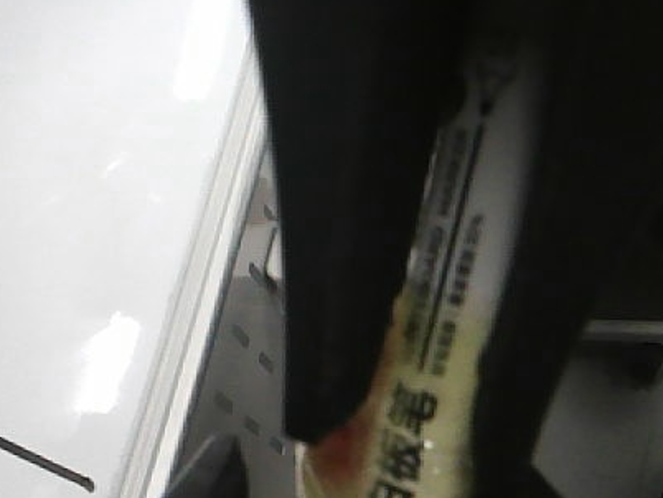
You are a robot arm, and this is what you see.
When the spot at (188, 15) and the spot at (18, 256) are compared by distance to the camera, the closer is the spot at (18, 256).
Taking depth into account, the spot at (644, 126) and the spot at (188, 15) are 12.8 inches apart.
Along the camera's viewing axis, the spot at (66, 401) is 11.2 inches out.
